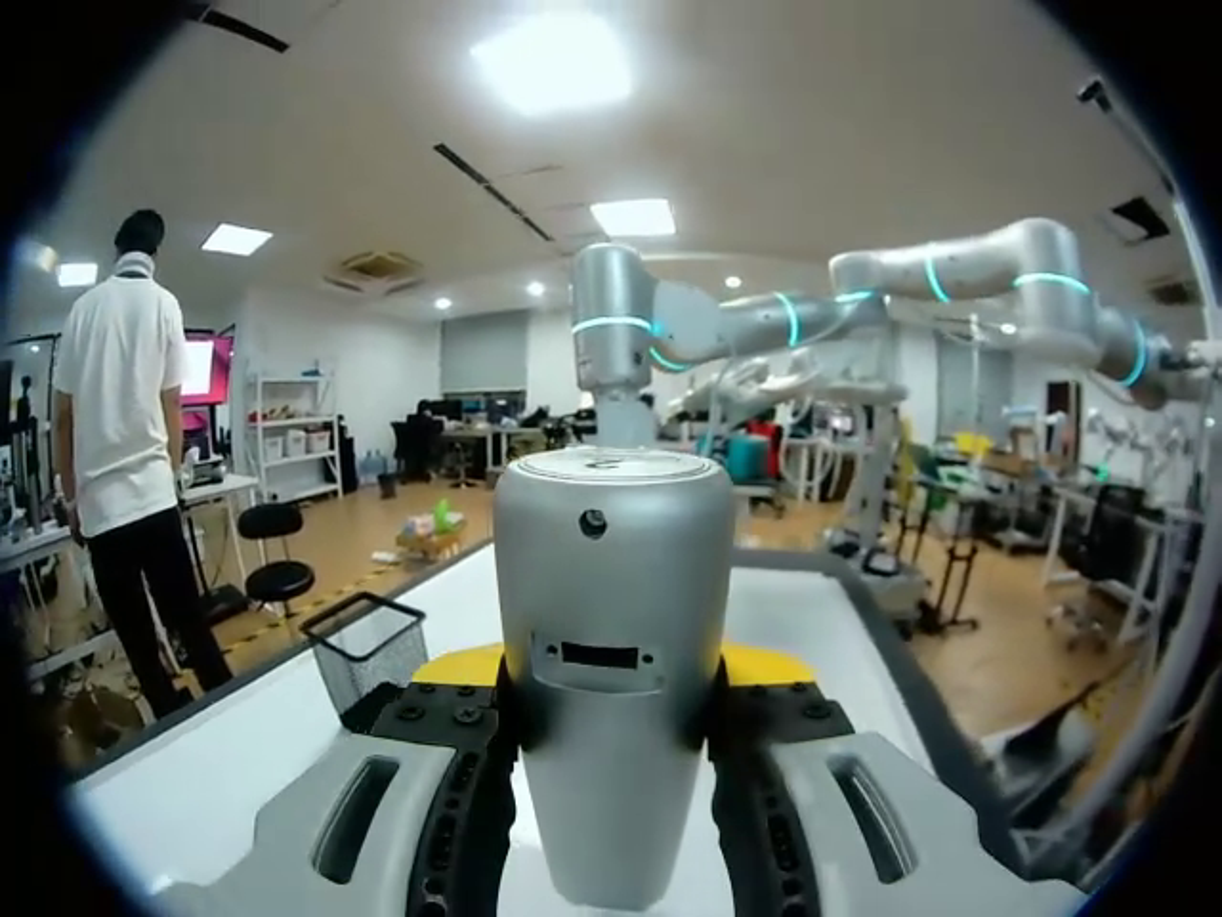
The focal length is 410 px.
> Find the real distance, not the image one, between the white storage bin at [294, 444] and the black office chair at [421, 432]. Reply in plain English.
The actual distance between the white storage bin at [294, 444] and the black office chair at [421, 432] is close to 192.2 cm.
